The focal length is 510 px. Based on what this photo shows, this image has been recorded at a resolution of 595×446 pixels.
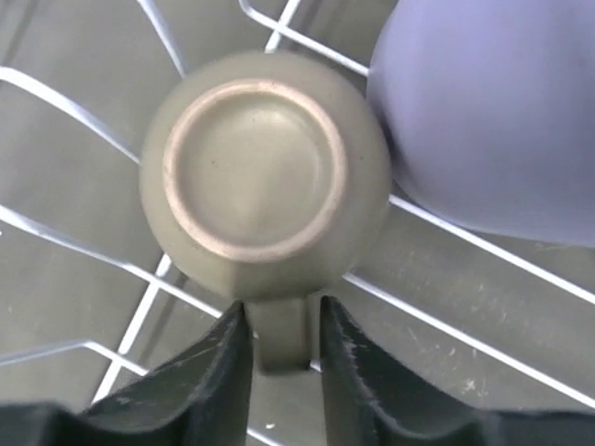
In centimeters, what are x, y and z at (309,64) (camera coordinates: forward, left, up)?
(11.7, -0.3, 3.6)

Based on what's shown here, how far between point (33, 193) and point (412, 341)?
0.153m

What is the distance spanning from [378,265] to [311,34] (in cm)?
8.5

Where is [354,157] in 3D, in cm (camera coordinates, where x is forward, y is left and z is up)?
(11.1, -1.2, 1.4)

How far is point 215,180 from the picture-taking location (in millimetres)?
111

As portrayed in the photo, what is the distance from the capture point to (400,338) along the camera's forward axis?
7.08 inches

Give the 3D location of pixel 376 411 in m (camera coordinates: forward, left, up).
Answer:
(0.071, -0.011, -0.027)

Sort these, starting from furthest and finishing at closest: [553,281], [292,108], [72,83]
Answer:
[72,83] → [553,281] → [292,108]

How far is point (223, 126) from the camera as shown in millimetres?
111

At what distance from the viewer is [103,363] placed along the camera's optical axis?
193 mm

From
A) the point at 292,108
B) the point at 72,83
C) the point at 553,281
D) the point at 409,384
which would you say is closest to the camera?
the point at 409,384

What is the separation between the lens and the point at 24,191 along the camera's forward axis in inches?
7.71

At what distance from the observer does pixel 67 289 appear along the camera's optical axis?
0.194 metres

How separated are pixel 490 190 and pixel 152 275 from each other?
13.7cm

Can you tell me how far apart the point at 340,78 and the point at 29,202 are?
13.9cm

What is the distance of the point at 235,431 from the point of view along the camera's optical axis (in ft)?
0.326

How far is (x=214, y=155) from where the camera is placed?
111mm

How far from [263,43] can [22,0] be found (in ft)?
0.312

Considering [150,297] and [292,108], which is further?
[150,297]

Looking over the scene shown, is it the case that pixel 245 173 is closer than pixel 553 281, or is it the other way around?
pixel 245 173

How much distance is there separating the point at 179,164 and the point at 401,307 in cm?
10.2

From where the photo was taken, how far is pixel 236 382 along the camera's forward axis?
10.3 cm
